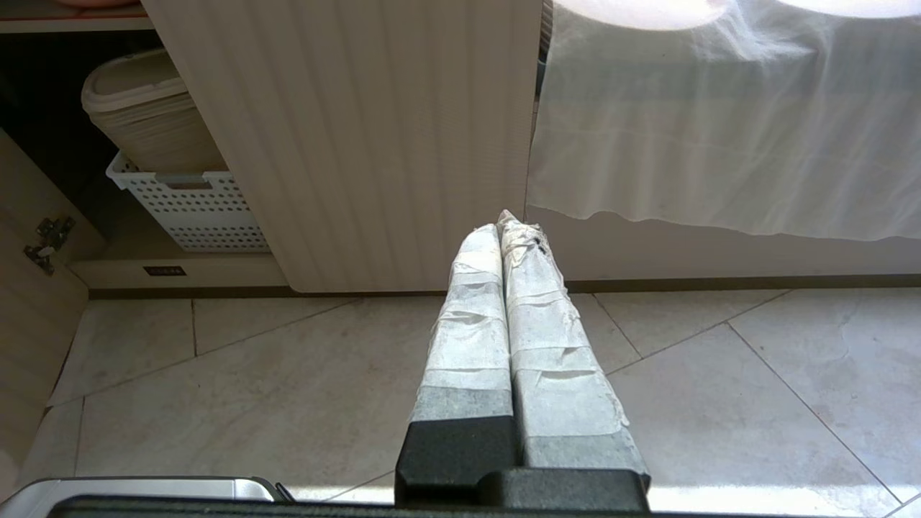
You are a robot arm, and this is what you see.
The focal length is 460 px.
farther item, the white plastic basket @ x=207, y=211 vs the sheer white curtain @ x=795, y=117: white plastic basket
